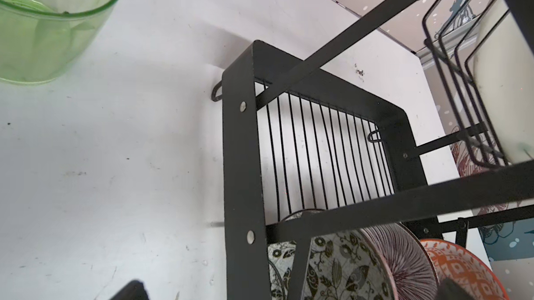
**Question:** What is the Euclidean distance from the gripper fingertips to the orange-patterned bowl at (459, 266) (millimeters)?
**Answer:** 258

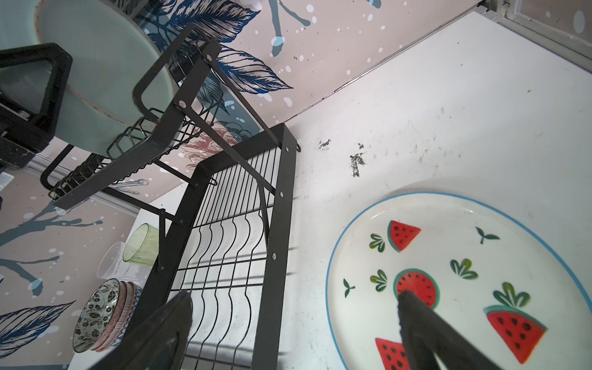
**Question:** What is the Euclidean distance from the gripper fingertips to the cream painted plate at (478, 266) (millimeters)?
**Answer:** 204

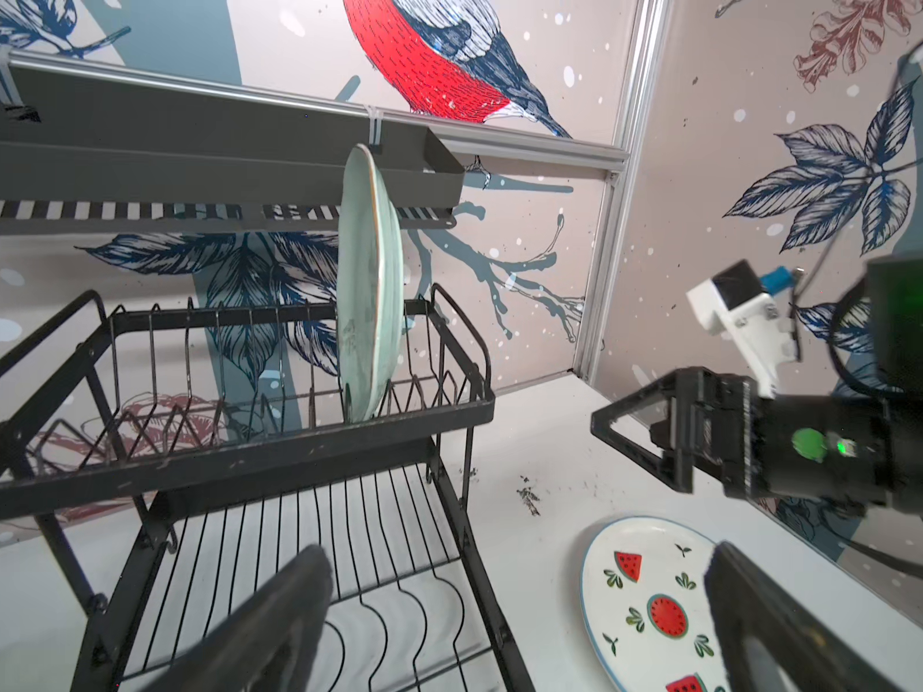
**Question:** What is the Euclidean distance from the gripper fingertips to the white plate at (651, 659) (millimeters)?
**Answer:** 368

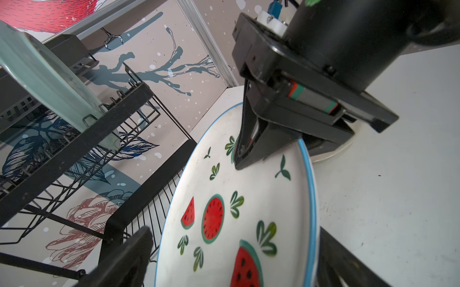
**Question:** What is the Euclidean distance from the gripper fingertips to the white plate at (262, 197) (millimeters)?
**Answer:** 35

